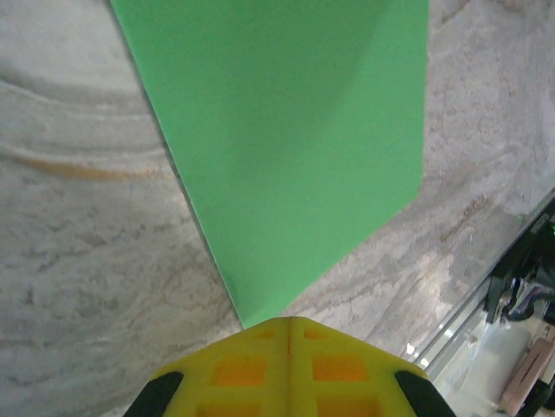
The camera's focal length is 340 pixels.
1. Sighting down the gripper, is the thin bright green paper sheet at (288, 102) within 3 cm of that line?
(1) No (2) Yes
1
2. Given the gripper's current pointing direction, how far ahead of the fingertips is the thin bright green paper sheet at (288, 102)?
2.1 cm.
